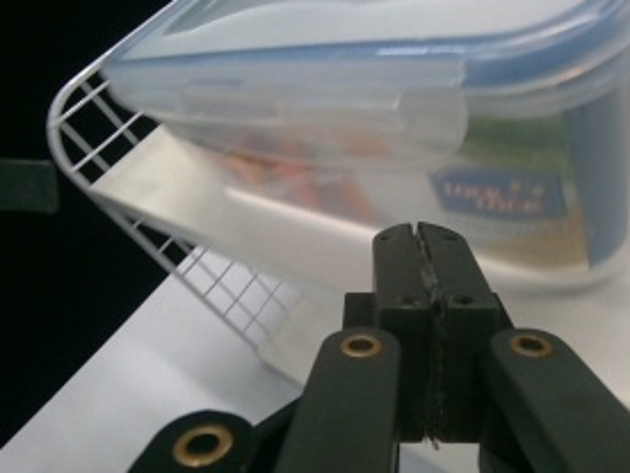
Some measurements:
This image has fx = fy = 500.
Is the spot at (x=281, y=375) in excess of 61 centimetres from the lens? no
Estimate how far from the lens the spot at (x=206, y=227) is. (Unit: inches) roughly 8.7 inches
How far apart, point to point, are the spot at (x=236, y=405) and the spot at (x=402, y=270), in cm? roughly 35.9 centimetres
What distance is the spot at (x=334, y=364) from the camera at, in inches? roughly 2.6 inches
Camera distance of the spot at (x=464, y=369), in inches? roughly 3.0 inches
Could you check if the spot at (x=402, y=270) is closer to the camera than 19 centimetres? yes
